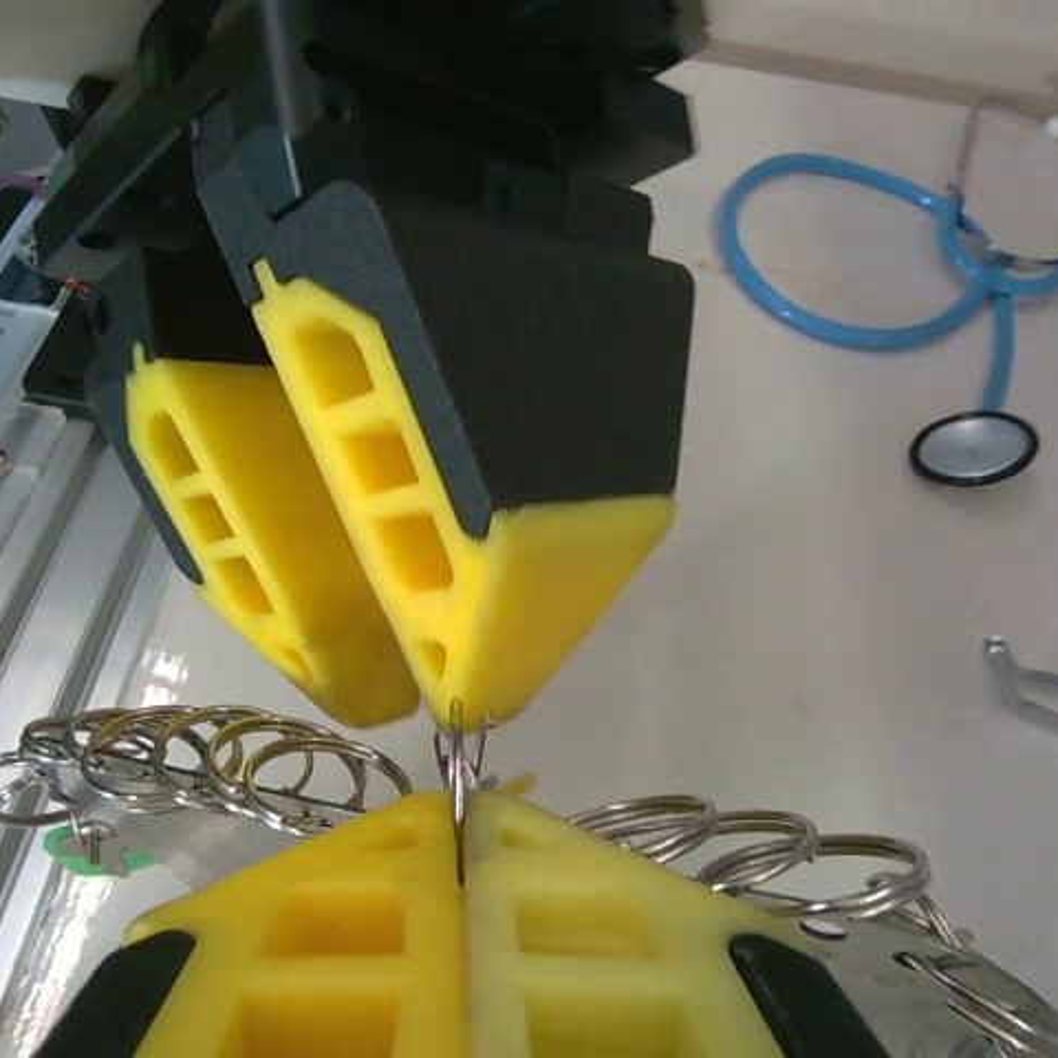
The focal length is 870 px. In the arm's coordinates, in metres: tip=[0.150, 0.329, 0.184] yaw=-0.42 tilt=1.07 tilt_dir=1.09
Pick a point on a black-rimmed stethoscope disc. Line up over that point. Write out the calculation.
Black-rimmed stethoscope disc: at (970, 450)
Spot straight below the gripper: (383, 1004)
Gap right in the picture ≈ 0.227 m
Gap up in the picture ≈ 0.200 m
Picture right, in the arm's axes = (cos(yaw), sin(yaw)) = (cos(-0.42), sin(-0.42)) = (0.913, -0.408)
Picture up, in the arm's axes = (-sin(yaw), cos(yaw)) = (0.408, 0.913)
Move = gap right * picture right + gap up * picture up = 0.227 * (0.913, -0.408) + 0.200 * (0.408, 0.913) = (0.289, 0.090) m
Target = tip + move = (0.150, 0.329) + (0.289, 0.090) = (0.439, 0.419) m
Distance to move = sqrt(0.289^2 + 0.090^2) = 0.303 m
Already lined up (within 0.02 m)? 0.303 >= 0.02, so no
